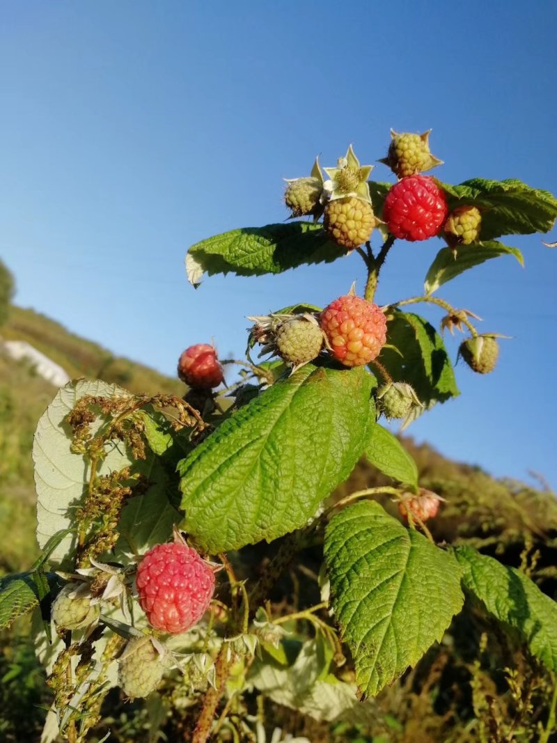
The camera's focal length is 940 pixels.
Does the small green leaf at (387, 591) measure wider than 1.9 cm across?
Yes
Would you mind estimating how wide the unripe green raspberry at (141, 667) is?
1.1 cm
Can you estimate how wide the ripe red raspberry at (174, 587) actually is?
1.8 cm
